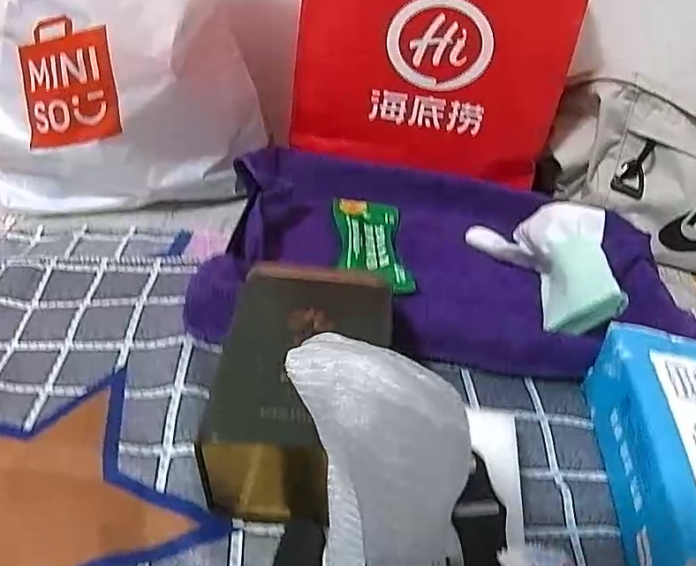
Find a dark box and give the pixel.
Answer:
(293,396)

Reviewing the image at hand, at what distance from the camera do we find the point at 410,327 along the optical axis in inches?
12.47

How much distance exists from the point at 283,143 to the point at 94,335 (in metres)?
0.273

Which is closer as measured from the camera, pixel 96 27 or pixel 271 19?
pixel 96 27

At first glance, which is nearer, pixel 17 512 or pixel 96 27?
pixel 17 512

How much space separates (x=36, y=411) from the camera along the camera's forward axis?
270 millimetres

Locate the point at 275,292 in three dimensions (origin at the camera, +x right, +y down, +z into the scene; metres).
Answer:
(-0.037, 0.004, 0.276)

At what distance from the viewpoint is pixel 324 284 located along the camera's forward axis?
0.284 metres

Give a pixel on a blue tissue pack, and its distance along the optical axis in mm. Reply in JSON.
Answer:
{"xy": [686, 462], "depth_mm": 219}

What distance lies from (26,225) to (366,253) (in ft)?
0.970

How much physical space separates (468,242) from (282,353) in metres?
0.248

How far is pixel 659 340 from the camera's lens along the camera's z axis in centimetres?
29.3

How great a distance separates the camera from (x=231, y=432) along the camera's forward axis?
204mm

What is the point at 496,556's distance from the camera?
19.9 centimetres

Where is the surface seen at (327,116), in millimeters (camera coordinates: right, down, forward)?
(-21, -150, 471)

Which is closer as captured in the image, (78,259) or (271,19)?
(78,259)

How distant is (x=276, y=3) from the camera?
19.87 inches

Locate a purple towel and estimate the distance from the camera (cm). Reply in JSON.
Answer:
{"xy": [483, 299], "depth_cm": 38.4}

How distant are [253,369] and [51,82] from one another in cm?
29.4

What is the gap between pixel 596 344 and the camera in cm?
31.8
